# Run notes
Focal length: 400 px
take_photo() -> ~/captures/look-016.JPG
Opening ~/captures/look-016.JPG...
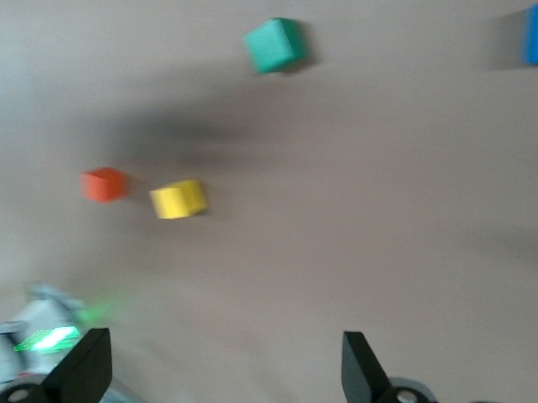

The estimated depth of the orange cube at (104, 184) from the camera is 70.6 cm.
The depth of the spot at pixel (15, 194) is 97.5 cm.
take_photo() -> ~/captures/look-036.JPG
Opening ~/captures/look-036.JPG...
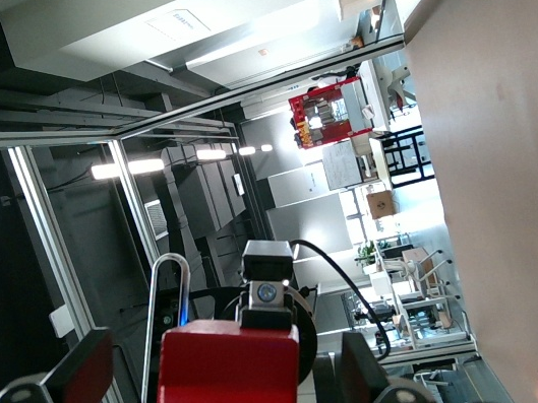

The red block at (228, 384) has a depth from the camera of 16.8 cm.
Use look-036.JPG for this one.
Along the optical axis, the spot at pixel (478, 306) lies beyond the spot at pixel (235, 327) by 114.2 cm.
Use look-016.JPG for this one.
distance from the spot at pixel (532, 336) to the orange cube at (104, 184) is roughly 68.4 cm
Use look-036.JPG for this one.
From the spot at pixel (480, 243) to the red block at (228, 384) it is 113.0 cm.
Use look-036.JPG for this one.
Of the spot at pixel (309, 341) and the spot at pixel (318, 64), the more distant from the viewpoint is the spot at pixel (318, 64).
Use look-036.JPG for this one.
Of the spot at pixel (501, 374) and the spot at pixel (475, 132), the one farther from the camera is the spot at pixel (501, 374).
